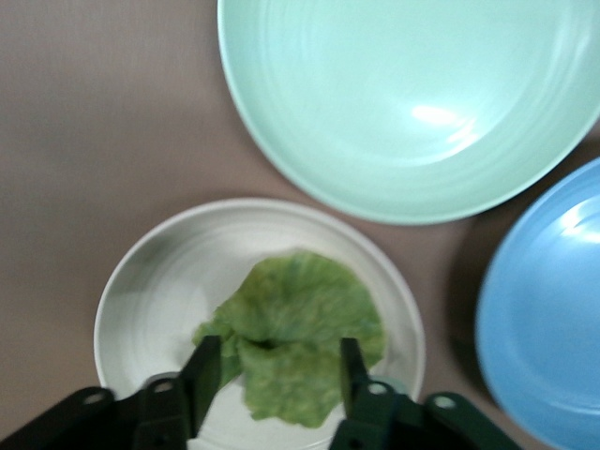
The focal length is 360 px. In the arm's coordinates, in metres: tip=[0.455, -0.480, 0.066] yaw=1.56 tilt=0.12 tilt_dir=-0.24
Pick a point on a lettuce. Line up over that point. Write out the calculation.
Lettuce: pixel (294, 333)
Going straight down, the gripper lands at: (288, 310)
Error right in the picture ≈ 0.003 m
Error up in the picture ≈ -0.015 m
Picture right, in the arm's axes = (cos(yaw), sin(yaw)) = (cos(1.56), sin(1.56)) = (0.011, 1.000)
Picture up, in the arm's axes = (-sin(yaw), cos(yaw)) = (-1.000, 0.011)
Move = error right × picture right + error up × picture up = 0.003 × (0.011, 1.000) + (-0.015) × (-1.000, 0.011) = (0.015, 0.003) m
Target = tip + move = (0.455, -0.480) + (0.015, 0.003) = (0.470, -0.477) m
Distance to move = √(0.015² + 0.003²) = 0.015 m
Lined up to begin with (within 0.02 m)? 0.015 < 0.02, so yes
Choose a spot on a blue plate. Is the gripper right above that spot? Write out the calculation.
Blue plate: pixel (553, 310)
Going straight down, the gripper lands at: (288, 310)
Error right in the picture ≈ 0.161 m
Error up in the picture ≈ -0.001 m
Picture right, in the arm's axes = (cos(yaw), sin(yaw)) = (cos(1.56), sin(1.56)) = (0.011, 1.000)
Picture up, in the arm's axes = (-sin(yaw), cos(yaw)) = (-1.000, 0.011)
Move = error right × picture right + error up × picture up = 0.161 × (0.011, 1.000) + (-0.001) × (-1.000, 0.011) = (0.003, 0.161) m
Target = tip + move = (0.455, -0.480) + (0.003, 0.161) = (0.458, -0.319) m
Distance to move = √(0.003² + 0.161²) = 0.161 m
Lined up (within 0.02 m)? 0.161 ≥ 0.02, so no
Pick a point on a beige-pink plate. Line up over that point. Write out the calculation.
Beige-pink plate: pixel (160, 272)
Going straight down, the gripper lands at: (288, 310)
Error right in the picture ≈ -0.077 m
Error up in the picture ≈ 0.025 m
Picture right, in the arm's axes = (cos(yaw), sin(yaw)) = (cos(1.56), sin(1.56)) = (0.011, 1.000)
Picture up, in the arm's axes = (-sin(yaw), cos(yaw)) = (-1.000, 0.011)
Move = error right × picture right + error up × picture up = -0.077 × (0.011, 1.000) + 0.025 × (-1.000, 0.011) = (-0.026, -0.077) m
Target = tip + move = (0.455, -0.480) + (-0.026, -0.077) = (0.429, -0.557) m
Distance to move = √((-0.026)² + (-0.077)²) = 0.081 m
Lined up to begin with (within 0.02 m)? 0.081 ≥ 0.02, so no
